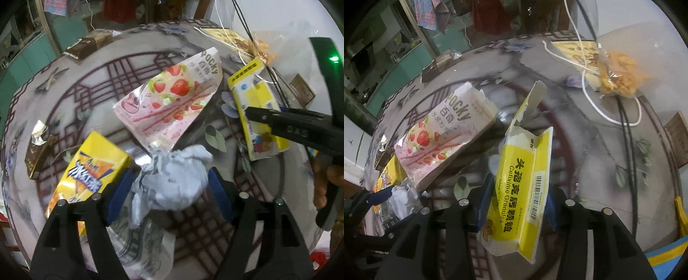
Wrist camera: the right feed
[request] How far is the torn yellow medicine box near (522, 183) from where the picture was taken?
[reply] 10.8 cm
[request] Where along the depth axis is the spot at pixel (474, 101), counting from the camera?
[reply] 13.0 cm
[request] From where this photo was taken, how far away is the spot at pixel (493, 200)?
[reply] 10.2 cm
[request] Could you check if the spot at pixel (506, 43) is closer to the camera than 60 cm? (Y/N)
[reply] Y
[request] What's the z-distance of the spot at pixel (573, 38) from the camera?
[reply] 28.1 cm
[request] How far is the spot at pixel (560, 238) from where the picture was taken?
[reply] 10.9 cm
